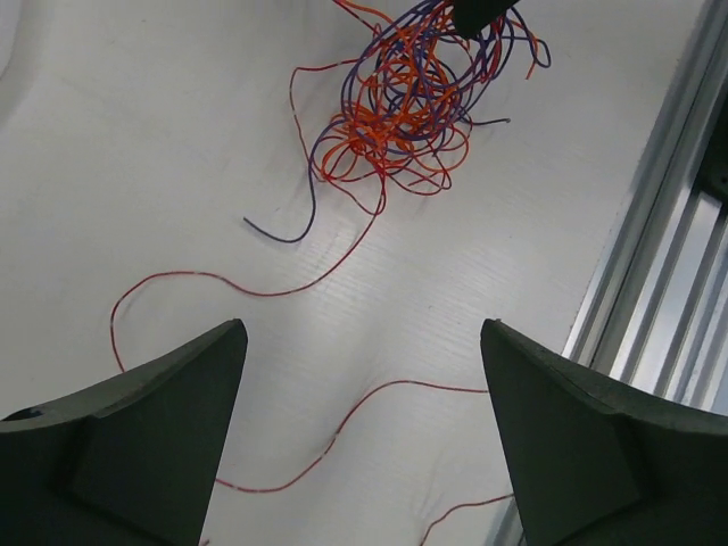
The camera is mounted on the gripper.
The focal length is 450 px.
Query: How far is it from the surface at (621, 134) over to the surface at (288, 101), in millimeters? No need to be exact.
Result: 253
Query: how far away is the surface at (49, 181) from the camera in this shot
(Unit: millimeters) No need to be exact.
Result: 273
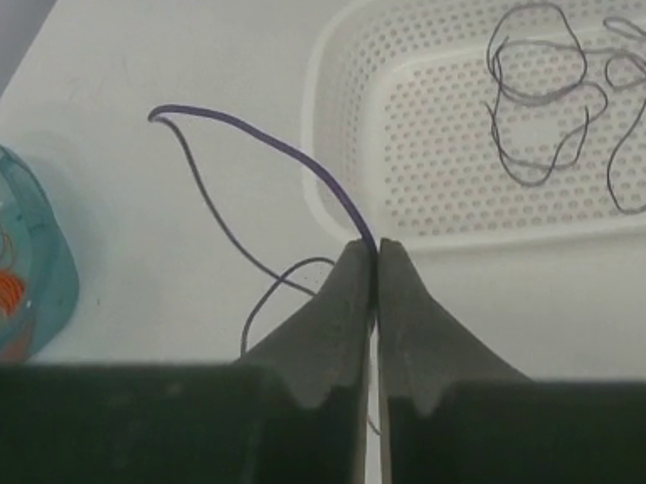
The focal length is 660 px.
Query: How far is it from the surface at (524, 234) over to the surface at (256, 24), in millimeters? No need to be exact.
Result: 420
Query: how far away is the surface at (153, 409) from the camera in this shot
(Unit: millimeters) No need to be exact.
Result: 34
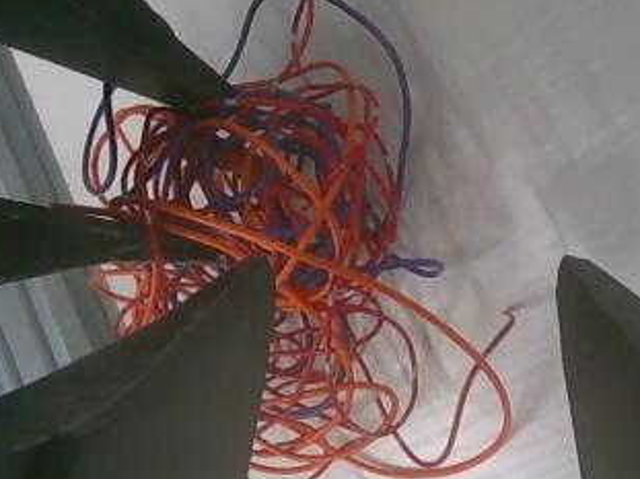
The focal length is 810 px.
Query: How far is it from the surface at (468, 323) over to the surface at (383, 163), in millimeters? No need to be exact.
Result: 48
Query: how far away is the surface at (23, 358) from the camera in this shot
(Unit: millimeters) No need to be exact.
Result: 351
